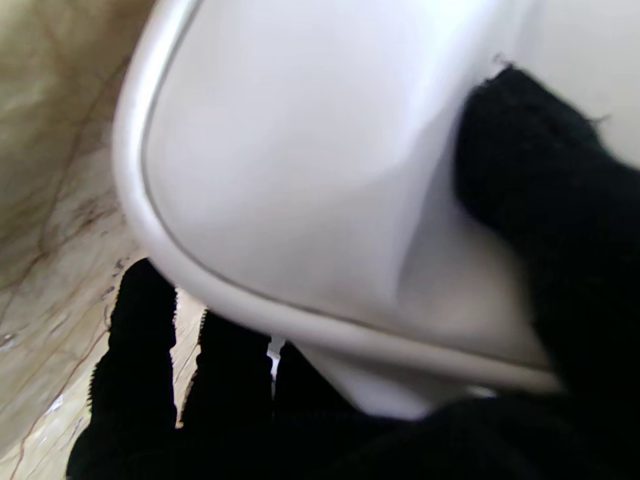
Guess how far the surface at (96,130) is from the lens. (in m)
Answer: 0.090m
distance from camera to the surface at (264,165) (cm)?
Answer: 6.0cm
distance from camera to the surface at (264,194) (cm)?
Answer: 6.1cm
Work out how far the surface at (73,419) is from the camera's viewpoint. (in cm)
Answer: 16.0cm
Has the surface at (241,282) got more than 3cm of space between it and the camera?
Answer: yep
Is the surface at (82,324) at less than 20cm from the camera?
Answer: yep
